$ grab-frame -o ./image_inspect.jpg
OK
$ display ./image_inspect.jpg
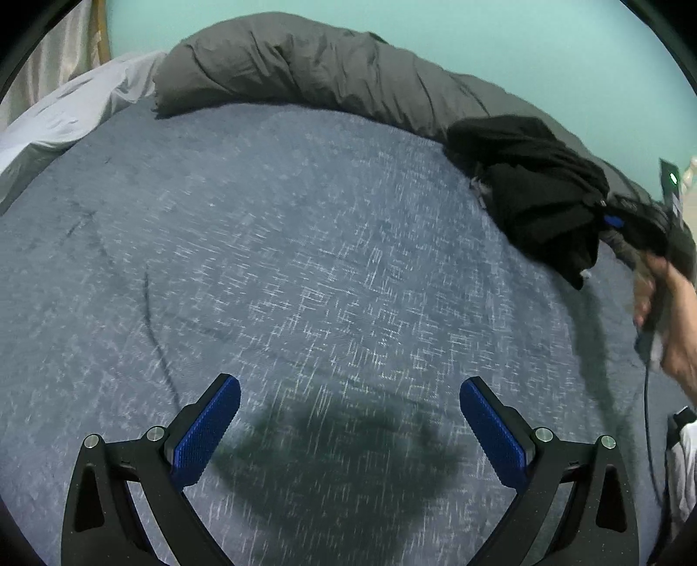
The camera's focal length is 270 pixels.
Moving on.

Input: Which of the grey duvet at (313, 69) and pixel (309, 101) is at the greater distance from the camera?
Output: Pixel (309, 101) is further away.
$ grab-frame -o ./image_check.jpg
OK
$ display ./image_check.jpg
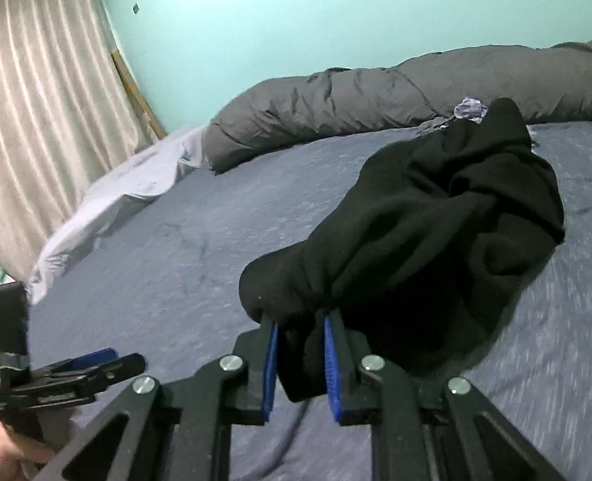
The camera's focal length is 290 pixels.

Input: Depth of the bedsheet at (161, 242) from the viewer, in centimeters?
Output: Depth: 67.0 cm.
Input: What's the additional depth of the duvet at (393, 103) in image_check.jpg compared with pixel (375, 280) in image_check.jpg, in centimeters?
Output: The gap is 51.4 cm.
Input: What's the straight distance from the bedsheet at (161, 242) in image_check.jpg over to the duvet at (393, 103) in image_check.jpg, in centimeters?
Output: They're about 68.1 cm apart.
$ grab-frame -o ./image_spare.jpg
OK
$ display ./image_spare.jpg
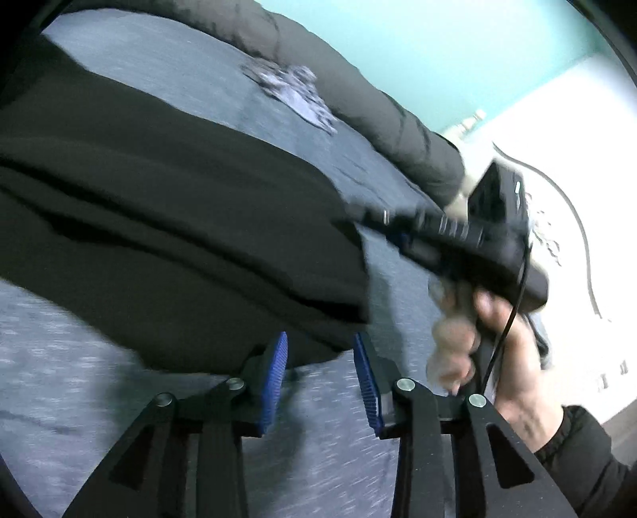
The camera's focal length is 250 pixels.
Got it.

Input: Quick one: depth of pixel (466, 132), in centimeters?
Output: Pixel (466, 132) sits about 101.5 cm away.
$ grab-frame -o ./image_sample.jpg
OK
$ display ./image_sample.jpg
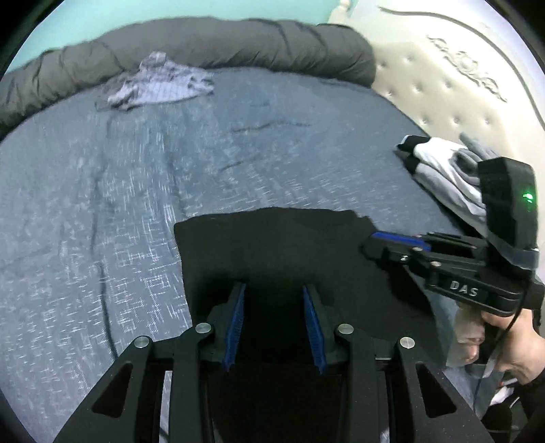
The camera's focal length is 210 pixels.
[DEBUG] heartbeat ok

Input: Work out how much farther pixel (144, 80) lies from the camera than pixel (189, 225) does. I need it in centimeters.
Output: The gap is 13.3 cm.
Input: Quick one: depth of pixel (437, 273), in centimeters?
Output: About 10.9 cm from the camera.
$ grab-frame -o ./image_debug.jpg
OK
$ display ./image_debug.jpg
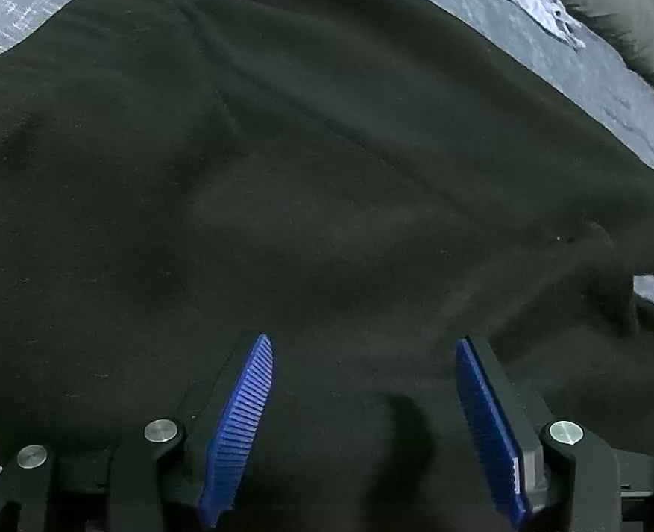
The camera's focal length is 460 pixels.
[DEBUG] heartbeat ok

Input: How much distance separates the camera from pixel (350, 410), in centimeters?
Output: Around 15.5 cm.
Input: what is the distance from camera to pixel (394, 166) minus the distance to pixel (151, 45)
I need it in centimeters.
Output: Pixel (394, 166) is 4.5 cm farther back.
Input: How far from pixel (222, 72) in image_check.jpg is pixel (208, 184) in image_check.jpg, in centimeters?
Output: Straight line: 69.6 cm.
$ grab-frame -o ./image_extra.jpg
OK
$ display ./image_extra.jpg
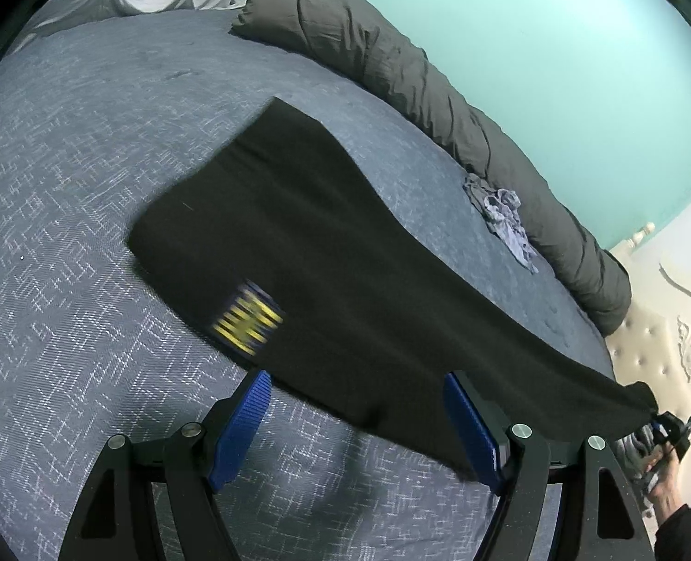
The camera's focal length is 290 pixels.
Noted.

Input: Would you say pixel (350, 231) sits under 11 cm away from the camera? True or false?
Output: false
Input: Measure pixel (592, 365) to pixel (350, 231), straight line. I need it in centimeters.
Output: It's about 94.6 cm.
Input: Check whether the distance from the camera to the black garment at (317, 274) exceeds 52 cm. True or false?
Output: false
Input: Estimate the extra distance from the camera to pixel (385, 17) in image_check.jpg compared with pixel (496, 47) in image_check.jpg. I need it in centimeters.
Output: Just about 20.7 cm.
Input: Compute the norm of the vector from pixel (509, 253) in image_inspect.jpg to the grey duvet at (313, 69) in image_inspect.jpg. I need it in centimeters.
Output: 47.4 cm or so.
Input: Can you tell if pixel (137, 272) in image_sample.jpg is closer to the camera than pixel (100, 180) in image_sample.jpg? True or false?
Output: true
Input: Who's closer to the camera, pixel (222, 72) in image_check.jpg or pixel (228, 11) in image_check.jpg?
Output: Pixel (228, 11) in image_check.jpg is closest.
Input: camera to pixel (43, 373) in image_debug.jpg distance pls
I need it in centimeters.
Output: 11.4 cm.
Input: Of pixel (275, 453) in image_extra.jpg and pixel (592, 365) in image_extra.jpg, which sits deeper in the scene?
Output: Probably pixel (592, 365) in image_extra.jpg.
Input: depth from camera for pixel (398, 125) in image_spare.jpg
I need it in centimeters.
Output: Its depth is about 74.3 cm.
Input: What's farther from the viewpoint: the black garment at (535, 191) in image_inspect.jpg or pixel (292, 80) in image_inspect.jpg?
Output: Pixel (292, 80) in image_inspect.jpg sits farther back.
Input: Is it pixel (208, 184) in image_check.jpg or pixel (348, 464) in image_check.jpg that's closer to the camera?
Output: Pixel (348, 464) in image_check.jpg is in front.
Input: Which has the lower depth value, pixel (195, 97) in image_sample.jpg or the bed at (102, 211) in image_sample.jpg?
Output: It looks like the bed at (102, 211) in image_sample.jpg is nearer.
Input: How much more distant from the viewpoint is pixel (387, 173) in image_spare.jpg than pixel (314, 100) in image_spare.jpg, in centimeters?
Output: It's 17.7 cm farther away.
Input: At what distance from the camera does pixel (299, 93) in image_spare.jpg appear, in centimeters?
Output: 49.9 cm or so.
